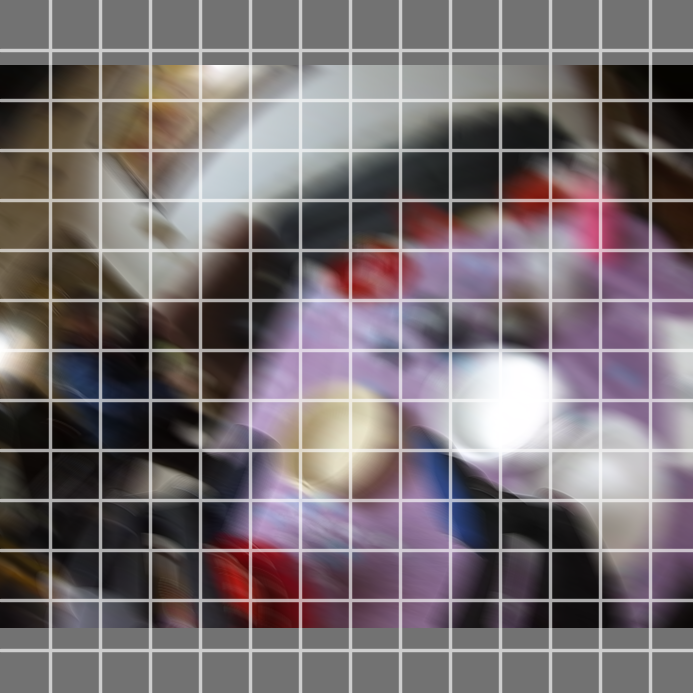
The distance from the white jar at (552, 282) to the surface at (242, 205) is 1.885 meters.
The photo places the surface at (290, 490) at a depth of 0.328 meters.
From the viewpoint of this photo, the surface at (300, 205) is 1.283 meters away.
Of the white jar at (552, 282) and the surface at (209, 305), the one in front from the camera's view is the white jar at (552, 282).
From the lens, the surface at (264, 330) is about 1.267 meters away.
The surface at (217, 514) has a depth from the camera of 0.066 meters.
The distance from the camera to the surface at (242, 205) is 1.510 meters.
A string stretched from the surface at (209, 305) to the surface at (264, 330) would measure 0.346 meters.
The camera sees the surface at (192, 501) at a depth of 0.065 meters.
